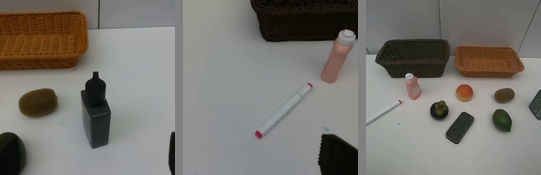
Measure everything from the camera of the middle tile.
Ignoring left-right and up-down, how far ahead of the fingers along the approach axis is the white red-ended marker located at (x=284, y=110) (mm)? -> 236mm.
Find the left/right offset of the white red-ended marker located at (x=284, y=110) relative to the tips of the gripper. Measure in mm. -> Right: 70mm.
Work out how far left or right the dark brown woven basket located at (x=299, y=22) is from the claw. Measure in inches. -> Right: 4.4in.
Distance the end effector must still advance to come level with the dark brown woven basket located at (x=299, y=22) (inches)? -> 14.2in.
